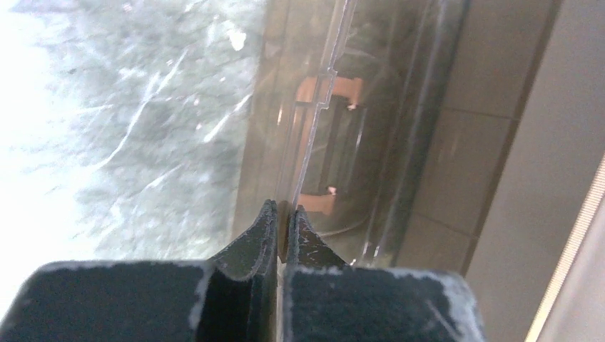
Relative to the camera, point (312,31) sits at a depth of 9 in.
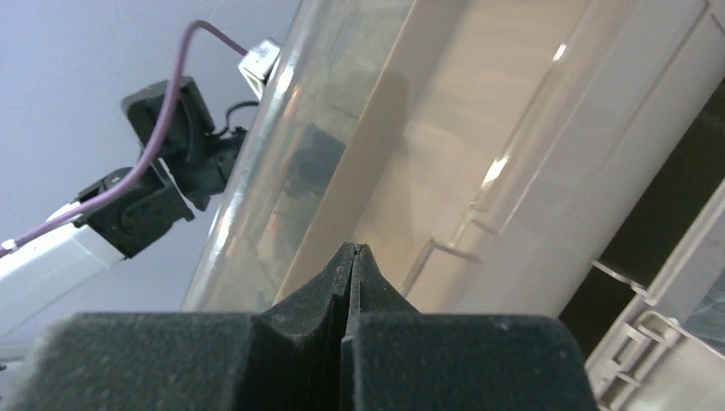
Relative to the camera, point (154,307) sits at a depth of 30 in.
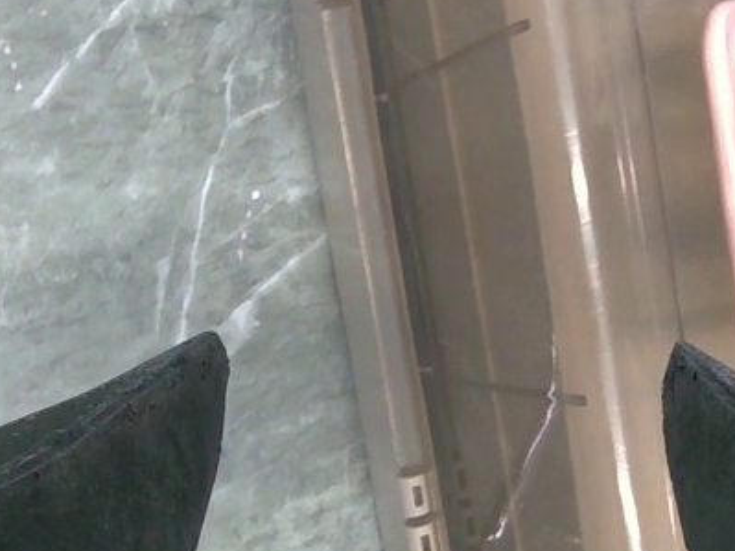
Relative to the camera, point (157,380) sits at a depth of 5 in.
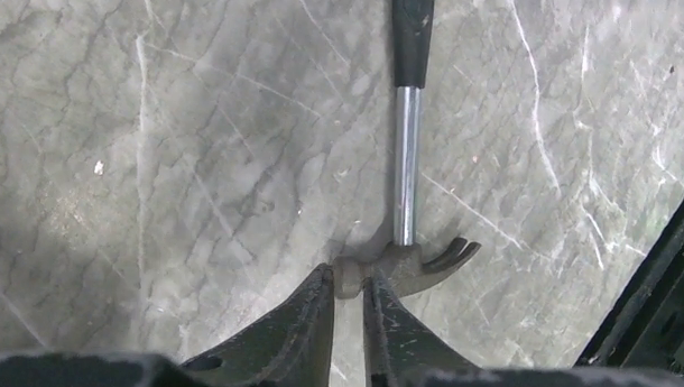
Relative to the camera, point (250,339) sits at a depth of 3 in.
